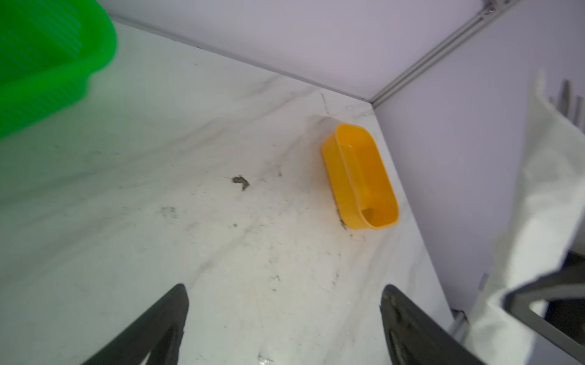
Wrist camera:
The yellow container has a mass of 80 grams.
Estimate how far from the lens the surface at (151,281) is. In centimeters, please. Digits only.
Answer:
25.4
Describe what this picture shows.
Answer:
A pale, marble-patterned surface holds a small yellow container and a green object at the left edge, with dark gripper fingers at the bottom and a blurry white item on the right.
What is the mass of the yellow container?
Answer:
The yellow container has a mass of 80 grams.
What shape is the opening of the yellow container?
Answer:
It is roughly rectangular with rounded corners.
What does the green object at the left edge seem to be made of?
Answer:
Plastic
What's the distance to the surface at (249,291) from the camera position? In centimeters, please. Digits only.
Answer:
31.3
